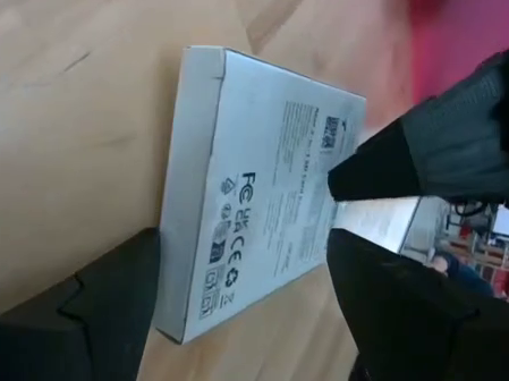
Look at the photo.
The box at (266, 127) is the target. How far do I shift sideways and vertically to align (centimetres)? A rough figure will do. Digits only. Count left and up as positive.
(0, 4)

